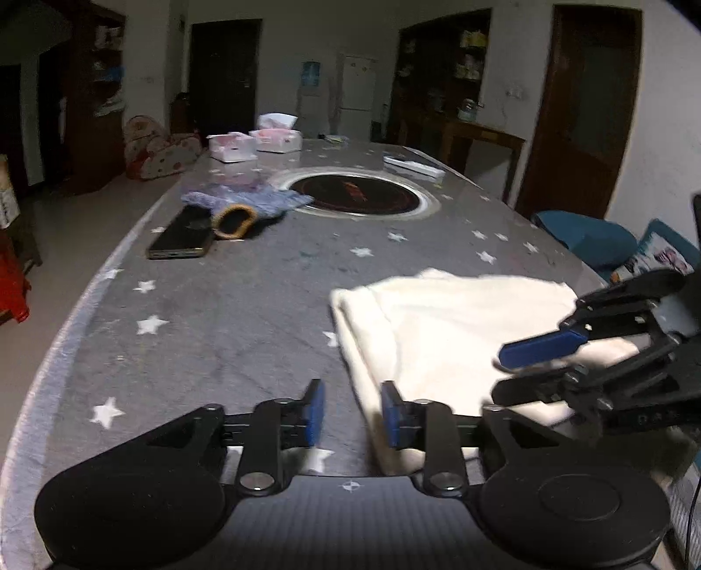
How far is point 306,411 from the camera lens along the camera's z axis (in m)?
0.107

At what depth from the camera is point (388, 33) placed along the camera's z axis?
11.821 ft

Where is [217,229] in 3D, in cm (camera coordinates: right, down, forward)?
(-15.8, -9.2, 35.2)

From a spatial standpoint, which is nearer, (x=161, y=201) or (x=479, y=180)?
(x=161, y=201)

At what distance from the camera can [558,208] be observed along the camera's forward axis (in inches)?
81.33

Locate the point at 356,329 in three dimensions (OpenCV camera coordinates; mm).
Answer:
(3, 15, 231)

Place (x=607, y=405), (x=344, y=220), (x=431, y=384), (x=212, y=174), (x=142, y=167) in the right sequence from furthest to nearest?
(x=142, y=167) > (x=212, y=174) > (x=344, y=220) > (x=431, y=384) > (x=607, y=405)

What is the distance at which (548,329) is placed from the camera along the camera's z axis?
258 mm

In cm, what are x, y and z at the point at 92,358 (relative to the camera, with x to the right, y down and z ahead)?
(-20.6, 4.0, 19.5)

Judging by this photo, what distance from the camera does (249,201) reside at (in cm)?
41.8

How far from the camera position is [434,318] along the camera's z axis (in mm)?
239

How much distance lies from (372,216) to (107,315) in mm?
370

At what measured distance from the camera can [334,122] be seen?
4152 millimetres

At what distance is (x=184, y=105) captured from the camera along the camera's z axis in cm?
324.4

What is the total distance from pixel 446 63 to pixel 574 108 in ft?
6.369

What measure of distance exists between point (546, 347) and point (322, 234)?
289 mm

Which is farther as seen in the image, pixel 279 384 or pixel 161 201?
pixel 161 201

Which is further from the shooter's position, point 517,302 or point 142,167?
point 142,167

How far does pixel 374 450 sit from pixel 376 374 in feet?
0.161

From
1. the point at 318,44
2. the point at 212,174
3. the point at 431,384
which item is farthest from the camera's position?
the point at 318,44

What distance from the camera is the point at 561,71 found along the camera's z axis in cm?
156.8

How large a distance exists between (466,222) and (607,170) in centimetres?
197.2

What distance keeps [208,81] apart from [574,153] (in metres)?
4.567
